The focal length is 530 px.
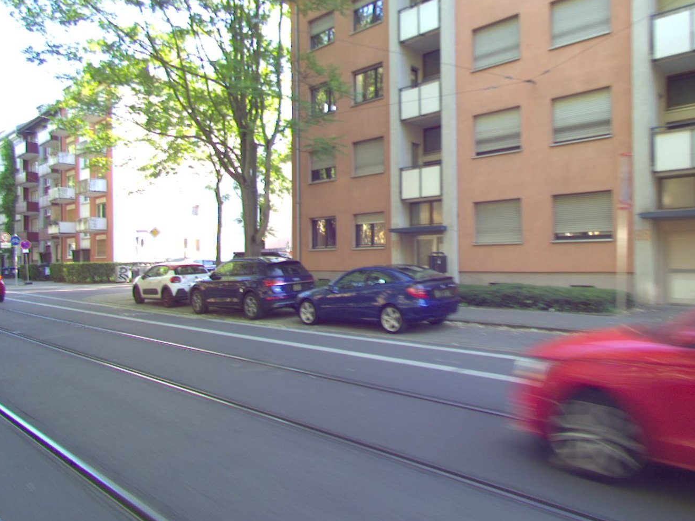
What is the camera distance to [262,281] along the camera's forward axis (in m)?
14.0

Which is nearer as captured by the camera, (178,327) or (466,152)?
(178,327)

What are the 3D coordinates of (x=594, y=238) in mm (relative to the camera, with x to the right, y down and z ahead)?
(7153, -614, 14622)

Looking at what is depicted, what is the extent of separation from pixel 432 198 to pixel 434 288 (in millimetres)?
8539

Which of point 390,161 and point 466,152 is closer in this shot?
point 466,152

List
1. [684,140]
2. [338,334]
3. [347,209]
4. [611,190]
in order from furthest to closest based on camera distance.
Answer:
[347,209], [611,190], [684,140], [338,334]

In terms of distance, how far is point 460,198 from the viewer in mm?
17726

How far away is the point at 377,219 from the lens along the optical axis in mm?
20835

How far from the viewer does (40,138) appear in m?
49.7

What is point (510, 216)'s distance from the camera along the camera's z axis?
16.5 meters

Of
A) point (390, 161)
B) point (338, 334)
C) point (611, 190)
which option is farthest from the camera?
point (390, 161)

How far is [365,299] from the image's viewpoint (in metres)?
11.4

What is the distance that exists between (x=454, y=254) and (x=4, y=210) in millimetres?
56573

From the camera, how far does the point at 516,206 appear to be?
53.7ft

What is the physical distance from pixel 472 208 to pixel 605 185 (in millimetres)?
4432

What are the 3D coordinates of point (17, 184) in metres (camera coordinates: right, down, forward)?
(-32.19, -7.25, 54.95)

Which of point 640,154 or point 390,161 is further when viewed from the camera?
point 390,161

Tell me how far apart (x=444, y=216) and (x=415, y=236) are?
5.79 ft

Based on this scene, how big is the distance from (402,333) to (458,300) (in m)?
1.42

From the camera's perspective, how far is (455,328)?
11.5m

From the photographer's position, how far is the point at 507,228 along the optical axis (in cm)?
1664

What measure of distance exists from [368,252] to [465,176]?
5296 mm

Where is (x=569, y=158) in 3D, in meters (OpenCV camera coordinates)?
(6.55, -2.92, 14.93)
